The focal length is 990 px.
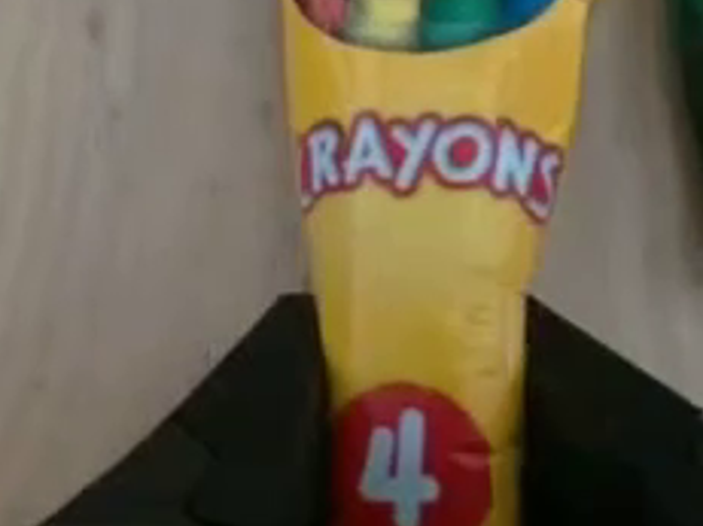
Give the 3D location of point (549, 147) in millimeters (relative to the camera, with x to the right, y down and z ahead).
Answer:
(17, -10, 88)

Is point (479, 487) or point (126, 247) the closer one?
point (479, 487)

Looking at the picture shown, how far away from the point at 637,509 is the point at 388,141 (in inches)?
1.44

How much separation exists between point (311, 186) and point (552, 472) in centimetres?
3.1

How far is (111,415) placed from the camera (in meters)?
0.111

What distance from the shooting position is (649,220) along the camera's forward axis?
120 millimetres

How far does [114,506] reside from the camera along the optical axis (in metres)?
0.063

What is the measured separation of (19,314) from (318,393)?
0.153 ft

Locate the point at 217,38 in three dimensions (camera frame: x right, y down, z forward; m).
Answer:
(-0.016, -0.028, 0.118)

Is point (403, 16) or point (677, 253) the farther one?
point (677, 253)

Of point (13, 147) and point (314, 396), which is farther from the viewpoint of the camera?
point (13, 147)

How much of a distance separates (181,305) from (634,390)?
2.08 inches

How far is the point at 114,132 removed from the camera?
115mm

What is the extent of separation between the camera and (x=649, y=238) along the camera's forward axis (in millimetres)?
120

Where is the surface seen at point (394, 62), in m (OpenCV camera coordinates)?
(0.004, -0.018, 0.088)

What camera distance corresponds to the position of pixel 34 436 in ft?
0.361

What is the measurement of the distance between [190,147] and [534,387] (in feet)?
0.171

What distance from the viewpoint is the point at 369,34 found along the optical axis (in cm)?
8.9

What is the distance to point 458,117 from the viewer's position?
8.7 cm

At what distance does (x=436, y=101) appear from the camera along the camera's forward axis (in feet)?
0.285
